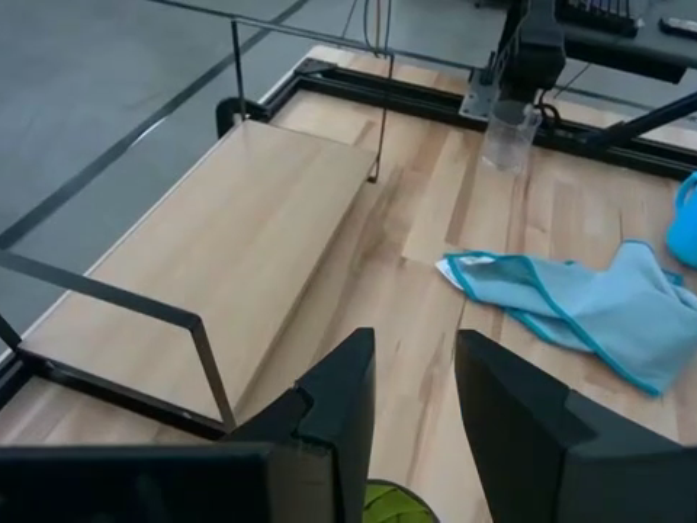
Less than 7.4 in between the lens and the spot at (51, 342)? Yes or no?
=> No.
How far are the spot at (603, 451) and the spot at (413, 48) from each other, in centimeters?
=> 330.5 cm.
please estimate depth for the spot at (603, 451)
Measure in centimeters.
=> 5.3 cm.
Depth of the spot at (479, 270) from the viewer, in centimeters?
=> 55.9 cm.
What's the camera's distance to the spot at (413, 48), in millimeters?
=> 3023 mm.
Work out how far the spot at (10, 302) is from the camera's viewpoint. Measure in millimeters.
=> 1668 mm.
